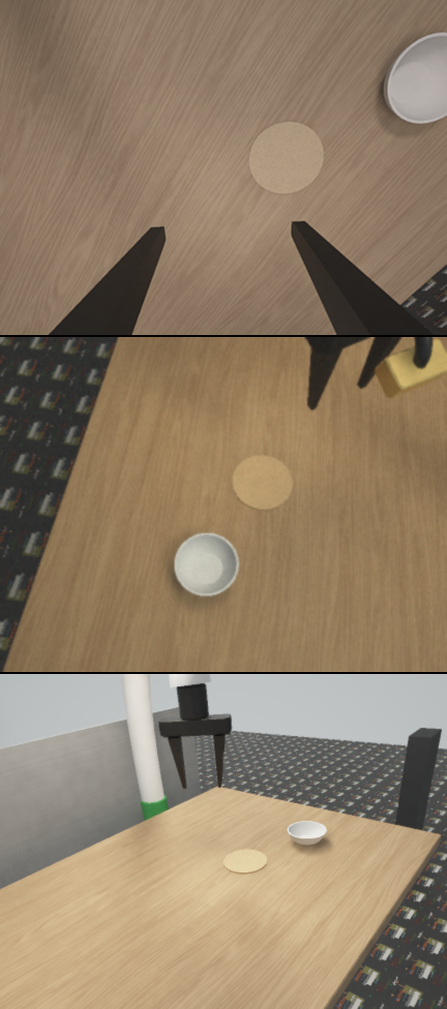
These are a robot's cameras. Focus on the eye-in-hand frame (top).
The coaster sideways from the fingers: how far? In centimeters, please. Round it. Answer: Looks like 8 cm to the right.
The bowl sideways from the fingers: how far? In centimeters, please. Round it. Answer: Looks like 24 cm to the right.
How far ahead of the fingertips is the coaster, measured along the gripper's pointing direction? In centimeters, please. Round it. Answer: Still 18 cm.
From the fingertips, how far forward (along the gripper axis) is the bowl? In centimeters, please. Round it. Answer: About 18 cm.
